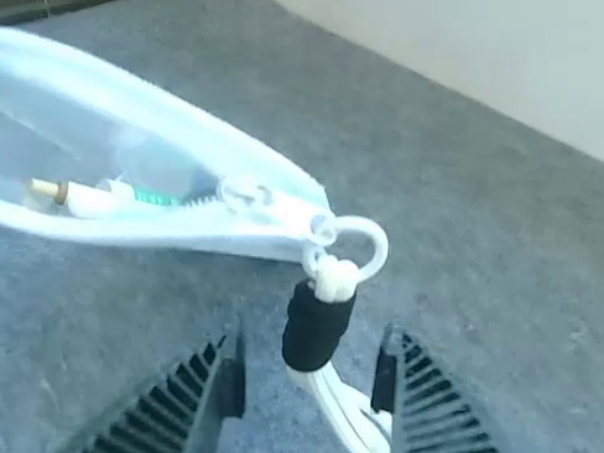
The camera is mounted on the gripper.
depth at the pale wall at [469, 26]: 47 cm
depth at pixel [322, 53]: 54 cm
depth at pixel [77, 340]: 28 cm
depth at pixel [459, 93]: 50 cm
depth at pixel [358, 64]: 53 cm
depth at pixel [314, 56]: 54 cm
